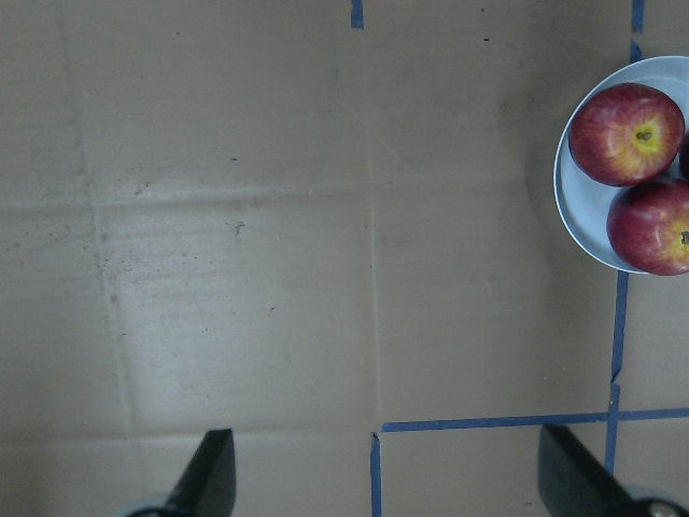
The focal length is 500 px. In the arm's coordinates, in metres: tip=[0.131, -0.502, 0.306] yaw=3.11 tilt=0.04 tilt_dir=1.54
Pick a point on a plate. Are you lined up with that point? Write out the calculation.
Plate: at (582, 198)
Going straight down, the gripper lands at: (362, 276)
Error right in the image ≈ 0.193 m
Error up in the image ≈ 0.066 m
Image right, in the arm's axes = (cos(yaw), sin(yaw)) = (cos(3.11), sin(3.11)) = (-1.000, 0.032)
Image up, in the arm's axes = (-sin(yaw), cos(yaw)) = (-0.032, -1.000)
Move = error right × image right + error up × image up = 0.193 × (-1.000, 0.032) + 0.066 × (-0.032, -1.000) = (-0.195, -0.060) m
Goal = tip + move = (0.131, -0.502) + (-0.195, -0.060) = (-0.064, -0.562) m
Distance to move = √((-0.195)² + (-0.060)²) = 0.204 m
Lined up (within 0.02 m)? 0.204 ≥ 0.02, so no
